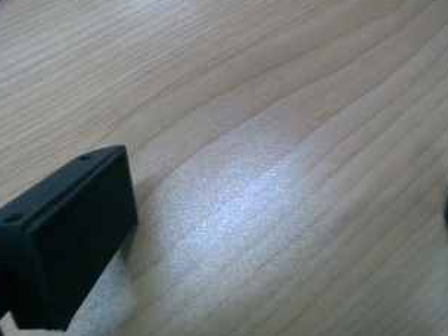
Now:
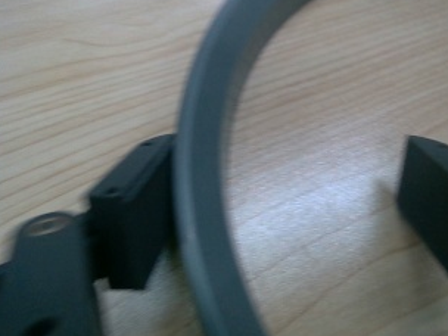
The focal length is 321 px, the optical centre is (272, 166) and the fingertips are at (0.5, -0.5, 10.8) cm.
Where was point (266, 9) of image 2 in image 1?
out of view
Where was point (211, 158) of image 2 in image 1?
out of view
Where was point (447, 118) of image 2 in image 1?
[156, 91]
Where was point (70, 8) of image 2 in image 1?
out of view
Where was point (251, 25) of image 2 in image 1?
out of view
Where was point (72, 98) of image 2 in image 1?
out of view
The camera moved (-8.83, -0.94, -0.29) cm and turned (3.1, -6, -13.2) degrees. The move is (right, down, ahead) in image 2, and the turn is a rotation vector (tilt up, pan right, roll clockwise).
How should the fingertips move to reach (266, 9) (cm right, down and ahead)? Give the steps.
Same point in image 1: out of view, so can't triangulate
Estimated depth: about 11.5 cm
Right of the camera = (x - centre x) * depth / focal length = (266 - 272) * 11.5 / 321 = -0.2 cm
Down from the camera = (y - centre y) * depth / focal length = (9 - 166) * 11.5 / 321 = -5.6 cm
Offset = (right, down, depth) - fingertips = (-0.2, -5.6, 11.5) - (0.5, -0.5, 10.8) = (-0.7, -5.1, 0.7) cm
Between the fingers? no
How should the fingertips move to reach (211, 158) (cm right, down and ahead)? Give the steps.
Same point in image 1: out of view, so can't triangulate
Estimated depth: about 8.2 cm
Right of the camera = (x - centre x) * depth / focal length = (211 - 272) * 8.2 / 321 = -1.6 cm
Down from the camera = (y - centre y) * depth / focal length = (158 - 166) * 8.2 / 321 = -0.2 cm
Offset = (right, down, depth) - fingertips = (-1.6, -0.2, 8.2) - (0.5, -0.5, 10.8) = (-2.1, 0.3, -2.6) cm
Between the fingers? maybe
